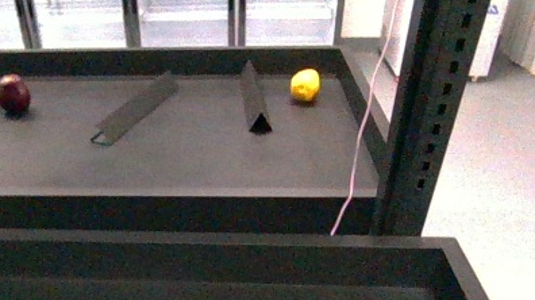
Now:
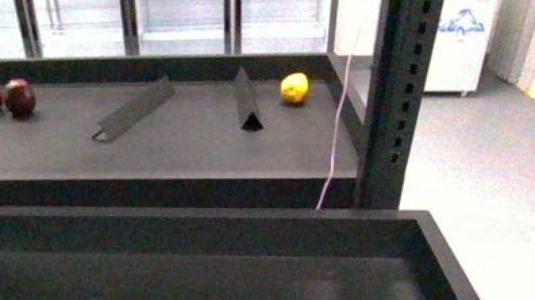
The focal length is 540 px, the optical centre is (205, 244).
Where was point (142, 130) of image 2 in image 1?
[144, 132]
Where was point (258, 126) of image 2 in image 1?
[267, 129]
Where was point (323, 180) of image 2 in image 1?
[341, 200]
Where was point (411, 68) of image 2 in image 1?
[445, 87]
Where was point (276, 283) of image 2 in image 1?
out of view
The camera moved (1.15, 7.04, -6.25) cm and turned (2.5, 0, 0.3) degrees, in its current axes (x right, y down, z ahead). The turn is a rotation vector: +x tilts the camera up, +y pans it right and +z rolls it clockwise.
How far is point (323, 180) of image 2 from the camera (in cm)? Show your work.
Same point in image 1: (341, 200)
Lens distortion: small
With the camera's turn undone = (341, 200) rotated by (-2.5, 0, -0.3) degrees = (340, 223)
Disparity in y = 223 - 180 = 43 px
Pixels from centre = 223 - 244 = -21 px
Depth = (focal length · move down - pixels from centre · move ahead) / disparity = (540 · 7.04 - (-21) · (-6.25)) / 43 = (3801.6 - 131.25) / 43 = 3670.35 / 43 = 85.4 cm
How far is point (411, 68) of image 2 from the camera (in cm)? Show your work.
Same point in image 1: (445, 87)
Lens distortion: small
With the camera's turn undone = (445, 87) rotated by (-2.5, 0, -0.3) degrees = (441, 111)
Disparity in y = 111 - 68 = 43 px
Pixels from centre = 111 - 244 = -133 px
Depth = (focal length · move down - pixels from centre · move ahead) / disparity = (540 · 7.04 - (-133) · (-6.25)) / 43 = (3801.6 - 831.25) / 43 = 2970.35 / 43 = 69.1 cm
